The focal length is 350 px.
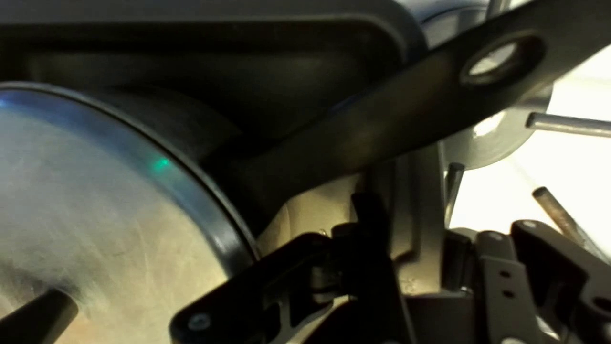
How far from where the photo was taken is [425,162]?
0.341 feet

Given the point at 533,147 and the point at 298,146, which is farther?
the point at 533,147

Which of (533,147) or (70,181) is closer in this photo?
(70,181)

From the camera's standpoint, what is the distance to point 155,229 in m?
0.110

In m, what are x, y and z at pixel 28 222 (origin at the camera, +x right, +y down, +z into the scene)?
(-0.096, 0.016, 0.120)

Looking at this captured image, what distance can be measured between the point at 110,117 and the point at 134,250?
0.044m

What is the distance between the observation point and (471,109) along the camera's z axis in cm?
8.2

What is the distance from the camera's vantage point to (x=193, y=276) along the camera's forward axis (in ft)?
0.380

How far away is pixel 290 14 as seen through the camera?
9.7 cm

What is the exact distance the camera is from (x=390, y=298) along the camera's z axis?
0.278ft

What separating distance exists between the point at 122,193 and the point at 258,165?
0.139 feet

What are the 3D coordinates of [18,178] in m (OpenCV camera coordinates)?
(-0.094, 0.001, 0.114)

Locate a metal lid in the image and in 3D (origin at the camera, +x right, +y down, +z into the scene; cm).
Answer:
(143, 215), at (-5.1, 1.2, 10.9)

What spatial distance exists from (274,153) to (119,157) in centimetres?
4.6

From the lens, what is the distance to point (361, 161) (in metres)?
0.097

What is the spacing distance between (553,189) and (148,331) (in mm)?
219

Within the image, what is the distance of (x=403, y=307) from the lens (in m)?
0.080

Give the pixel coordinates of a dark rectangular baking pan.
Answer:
(143,10)

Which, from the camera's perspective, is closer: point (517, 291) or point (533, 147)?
point (517, 291)
